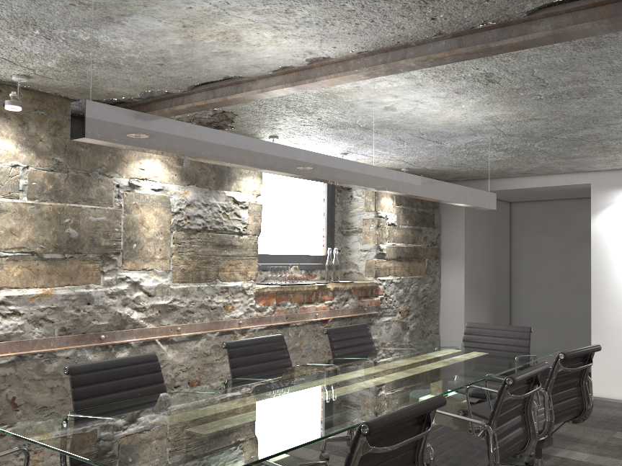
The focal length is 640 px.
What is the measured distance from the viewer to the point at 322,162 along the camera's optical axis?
2.79 metres

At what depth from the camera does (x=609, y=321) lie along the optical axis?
19.7ft

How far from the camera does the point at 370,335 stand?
439 cm

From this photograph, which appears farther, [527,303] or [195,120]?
[527,303]

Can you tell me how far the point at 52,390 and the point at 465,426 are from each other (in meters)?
2.27

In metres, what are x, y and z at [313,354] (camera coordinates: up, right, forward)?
(-1.00, 0.02, 5.22)

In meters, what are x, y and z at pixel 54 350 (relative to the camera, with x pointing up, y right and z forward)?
(-0.61, -1.34, 3.34)

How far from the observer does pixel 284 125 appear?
419 cm

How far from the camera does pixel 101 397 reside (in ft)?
8.68

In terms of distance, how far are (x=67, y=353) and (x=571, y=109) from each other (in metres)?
3.12

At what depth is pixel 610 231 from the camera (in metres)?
6.03

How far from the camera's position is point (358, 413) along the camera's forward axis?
7.79 feet

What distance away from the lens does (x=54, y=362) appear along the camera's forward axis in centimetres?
341

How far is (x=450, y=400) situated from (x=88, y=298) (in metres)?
2.12

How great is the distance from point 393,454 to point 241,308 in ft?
8.70

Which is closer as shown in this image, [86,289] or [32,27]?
[32,27]

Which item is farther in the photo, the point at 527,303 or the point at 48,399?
the point at 527,303

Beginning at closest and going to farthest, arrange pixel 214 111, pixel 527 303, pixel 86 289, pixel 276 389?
1. pixel 276 389
2. pixel 86 289
3. pixel 214 111
4. pixel 527 303

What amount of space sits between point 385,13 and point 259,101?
141 cm

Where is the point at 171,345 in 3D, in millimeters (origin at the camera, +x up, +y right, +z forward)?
(-717, -887, 4073)

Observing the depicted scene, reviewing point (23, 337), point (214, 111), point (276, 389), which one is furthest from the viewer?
point (214, 111)

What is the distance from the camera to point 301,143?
15.9ft

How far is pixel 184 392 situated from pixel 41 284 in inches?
46.6
